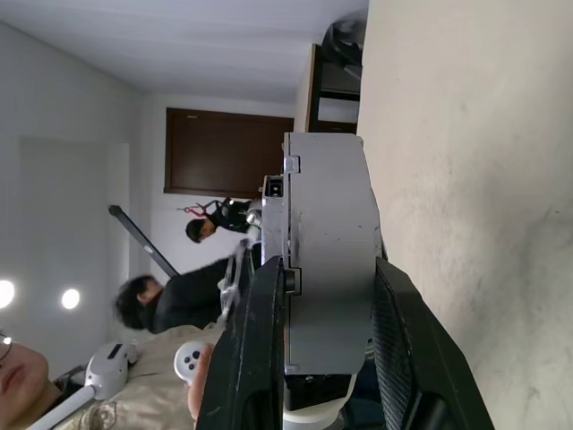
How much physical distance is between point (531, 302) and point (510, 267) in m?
0.025

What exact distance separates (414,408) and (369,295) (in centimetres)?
3.1

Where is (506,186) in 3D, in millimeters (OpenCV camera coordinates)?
(145, -18, 225)

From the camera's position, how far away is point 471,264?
10.39 inches

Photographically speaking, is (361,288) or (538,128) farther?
(538,128)

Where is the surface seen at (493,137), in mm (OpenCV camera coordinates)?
(149, -54, 244)

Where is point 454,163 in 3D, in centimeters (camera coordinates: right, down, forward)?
(15.1, -4.4, 30.5)

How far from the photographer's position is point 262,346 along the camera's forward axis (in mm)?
68

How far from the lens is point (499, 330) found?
0.735 feet

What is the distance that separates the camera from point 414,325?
7.3 centimetres

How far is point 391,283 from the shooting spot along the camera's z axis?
0.269ft

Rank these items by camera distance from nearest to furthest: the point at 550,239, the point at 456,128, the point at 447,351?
the point at 447,351 → the point at 550,239 → the point at 456,128

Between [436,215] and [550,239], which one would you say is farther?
[436,215]

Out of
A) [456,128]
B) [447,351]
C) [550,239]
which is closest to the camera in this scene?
[447,351]

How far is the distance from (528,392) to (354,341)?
0.168 m

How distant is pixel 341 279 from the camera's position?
0.297 feet

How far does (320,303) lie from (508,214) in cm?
18.6

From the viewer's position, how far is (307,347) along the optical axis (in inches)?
3.89

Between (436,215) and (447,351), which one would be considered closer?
(447,351)

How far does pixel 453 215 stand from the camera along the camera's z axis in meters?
0.300

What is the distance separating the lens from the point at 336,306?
0.092 m

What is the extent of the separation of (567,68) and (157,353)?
2.845 ft

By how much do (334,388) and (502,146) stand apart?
19.2 centimetres
